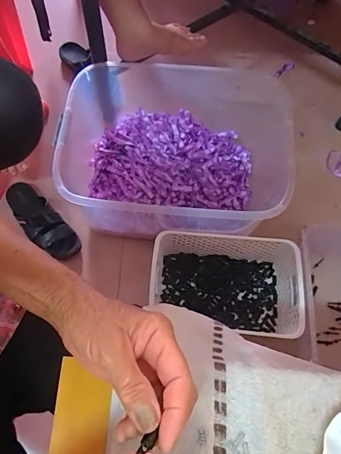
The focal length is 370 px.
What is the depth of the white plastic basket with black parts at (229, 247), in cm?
83.0
